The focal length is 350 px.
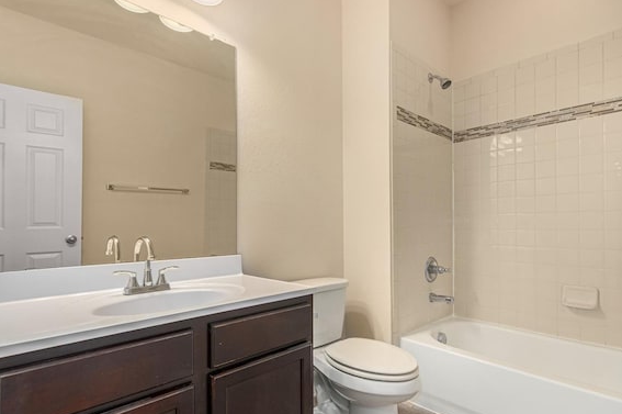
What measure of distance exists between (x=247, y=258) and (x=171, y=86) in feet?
2.83

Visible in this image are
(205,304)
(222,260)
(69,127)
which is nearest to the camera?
(205,304)

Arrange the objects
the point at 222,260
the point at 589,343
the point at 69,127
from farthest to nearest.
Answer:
the point at 589,343 > the point at 222,260 > the point at 69,127

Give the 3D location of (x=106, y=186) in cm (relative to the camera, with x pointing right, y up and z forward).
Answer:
(-77, 8, 135)

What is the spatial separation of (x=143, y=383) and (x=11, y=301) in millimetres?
582

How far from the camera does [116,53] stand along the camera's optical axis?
140 centimetres

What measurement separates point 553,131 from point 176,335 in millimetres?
2396

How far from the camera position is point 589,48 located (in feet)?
6.82

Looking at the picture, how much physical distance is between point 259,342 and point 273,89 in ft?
4.36

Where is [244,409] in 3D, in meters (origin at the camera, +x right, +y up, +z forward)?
(-0.21, -0.63, 1.09)

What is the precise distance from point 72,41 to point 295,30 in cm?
116

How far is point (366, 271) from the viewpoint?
7.14ft

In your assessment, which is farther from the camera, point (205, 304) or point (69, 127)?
point (69, 127)

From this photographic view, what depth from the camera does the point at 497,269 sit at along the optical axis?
2418mm

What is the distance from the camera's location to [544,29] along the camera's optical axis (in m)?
2.25

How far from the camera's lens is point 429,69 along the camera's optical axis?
246 cm

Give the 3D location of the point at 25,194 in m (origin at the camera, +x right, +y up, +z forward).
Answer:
(-0.94, 0.04, 1.18)

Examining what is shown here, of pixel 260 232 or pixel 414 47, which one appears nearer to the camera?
pixel 260 232

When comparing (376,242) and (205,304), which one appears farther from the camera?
(376,242)

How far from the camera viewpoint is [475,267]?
8.27 feet

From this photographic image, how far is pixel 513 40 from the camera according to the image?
7.84 ft

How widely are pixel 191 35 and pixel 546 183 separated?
2203 millimetres

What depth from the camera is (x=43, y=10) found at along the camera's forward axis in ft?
4.08
